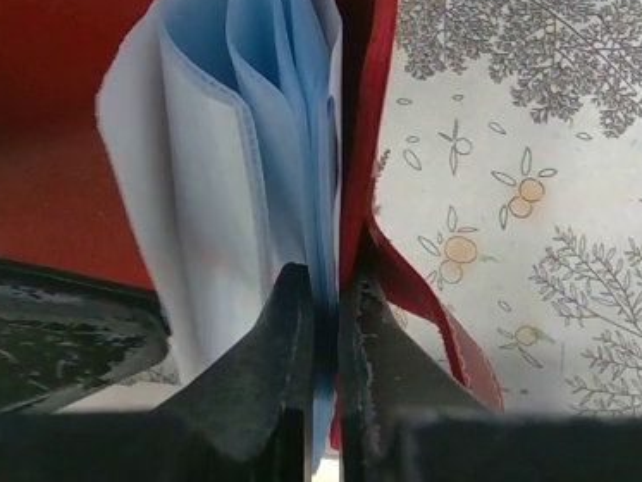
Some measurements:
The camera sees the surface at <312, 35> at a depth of 11.9 cm.
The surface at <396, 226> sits 30.6 cm from the camera.
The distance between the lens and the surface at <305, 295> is 12.3 cm.
